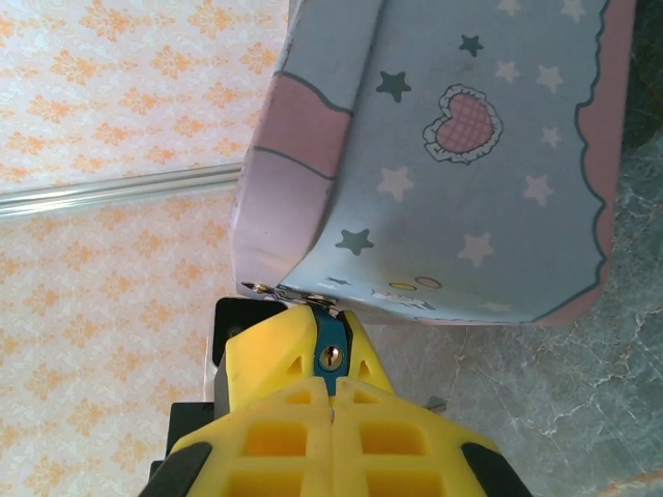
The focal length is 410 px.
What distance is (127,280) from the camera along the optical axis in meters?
0.745

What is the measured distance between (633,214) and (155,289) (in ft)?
2.489

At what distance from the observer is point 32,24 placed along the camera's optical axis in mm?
473

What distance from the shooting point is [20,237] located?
0.741m

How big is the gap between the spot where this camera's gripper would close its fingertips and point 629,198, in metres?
0.112

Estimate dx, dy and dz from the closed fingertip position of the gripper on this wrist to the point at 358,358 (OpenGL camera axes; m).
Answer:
(0.007, -0.002, -0.037)

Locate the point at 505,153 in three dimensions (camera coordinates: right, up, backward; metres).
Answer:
(0.034, 0.018, -0.080)

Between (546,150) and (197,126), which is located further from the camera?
(197,126)

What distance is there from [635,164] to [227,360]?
0.148 m

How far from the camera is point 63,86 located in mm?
562

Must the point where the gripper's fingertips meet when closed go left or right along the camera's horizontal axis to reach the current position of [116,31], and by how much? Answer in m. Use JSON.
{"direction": "left", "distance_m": 0.277}

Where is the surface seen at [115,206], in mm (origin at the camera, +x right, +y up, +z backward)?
(-434, 76, -792)

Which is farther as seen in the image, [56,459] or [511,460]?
[56,459]

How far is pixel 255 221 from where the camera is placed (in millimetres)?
78

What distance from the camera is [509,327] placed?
7.91 inches

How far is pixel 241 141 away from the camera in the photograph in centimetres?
77.3

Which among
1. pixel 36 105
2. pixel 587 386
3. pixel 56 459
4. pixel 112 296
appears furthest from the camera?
pixel 112 296

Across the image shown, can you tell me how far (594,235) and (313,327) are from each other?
0.265ft

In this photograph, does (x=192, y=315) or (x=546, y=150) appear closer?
(x=546, y=150)

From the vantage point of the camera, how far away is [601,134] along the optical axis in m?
0.081

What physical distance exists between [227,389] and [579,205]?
12.0 cm

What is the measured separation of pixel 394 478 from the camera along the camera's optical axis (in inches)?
2.35

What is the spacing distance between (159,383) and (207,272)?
211 mm

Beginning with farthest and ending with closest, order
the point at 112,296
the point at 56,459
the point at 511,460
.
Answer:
the point at 112,296
the point at 56,459
the point at 511,460

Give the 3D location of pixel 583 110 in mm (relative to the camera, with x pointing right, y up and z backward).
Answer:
(50, 27, -81)

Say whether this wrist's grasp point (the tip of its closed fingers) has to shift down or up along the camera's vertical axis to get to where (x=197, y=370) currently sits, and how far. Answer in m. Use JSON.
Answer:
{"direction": "down", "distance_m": 0.184}
